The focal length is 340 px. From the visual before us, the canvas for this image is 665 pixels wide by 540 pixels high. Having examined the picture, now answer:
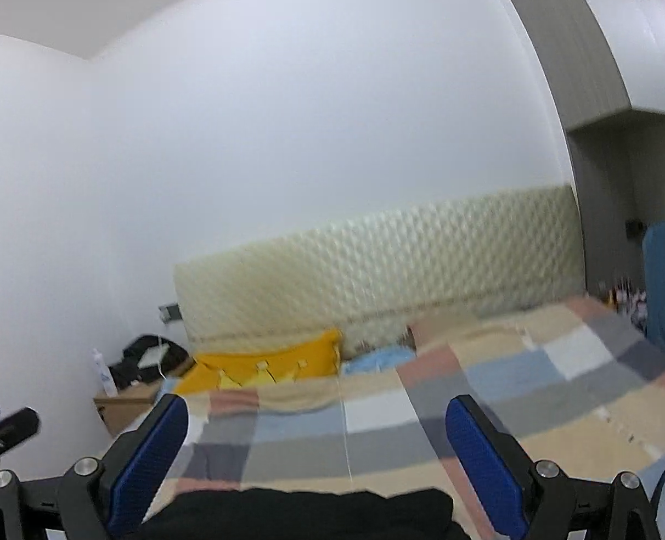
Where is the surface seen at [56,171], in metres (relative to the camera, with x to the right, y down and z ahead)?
(-1.359, -0.540, 1.219)

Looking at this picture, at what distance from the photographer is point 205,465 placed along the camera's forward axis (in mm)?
716

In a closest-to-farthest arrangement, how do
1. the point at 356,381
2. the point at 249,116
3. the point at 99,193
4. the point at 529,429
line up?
the point at 529,429
the point at 356,381
the point at 249,116
the point at 99,193

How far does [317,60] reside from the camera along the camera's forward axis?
1.260 metres

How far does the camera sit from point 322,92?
50.41 inches

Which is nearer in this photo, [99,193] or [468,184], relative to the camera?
[468,184]

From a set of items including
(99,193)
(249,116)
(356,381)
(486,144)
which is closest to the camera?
(356,381)

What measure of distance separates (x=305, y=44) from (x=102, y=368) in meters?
1.693

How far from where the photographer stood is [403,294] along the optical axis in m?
1.250

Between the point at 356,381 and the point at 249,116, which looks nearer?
the point at 356,381

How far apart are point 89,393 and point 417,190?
1.715m

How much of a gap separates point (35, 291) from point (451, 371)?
164.5cm

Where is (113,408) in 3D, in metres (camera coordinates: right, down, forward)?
(-0.988, 0.604, 1.191)

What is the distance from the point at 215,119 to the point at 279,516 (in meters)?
1.495

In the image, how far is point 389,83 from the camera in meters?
1.235

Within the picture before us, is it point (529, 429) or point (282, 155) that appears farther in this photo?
point (282, 155)

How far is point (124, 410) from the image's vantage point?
118.0 centimetres

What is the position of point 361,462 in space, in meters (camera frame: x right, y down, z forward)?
(0.068, 0.418, 0.651)

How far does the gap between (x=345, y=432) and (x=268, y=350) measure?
624 mm

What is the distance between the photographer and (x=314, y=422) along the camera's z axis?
0.858 metres

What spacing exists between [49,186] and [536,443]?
2058 millimetres

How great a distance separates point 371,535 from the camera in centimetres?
32.8

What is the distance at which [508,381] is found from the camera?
0.788 metres
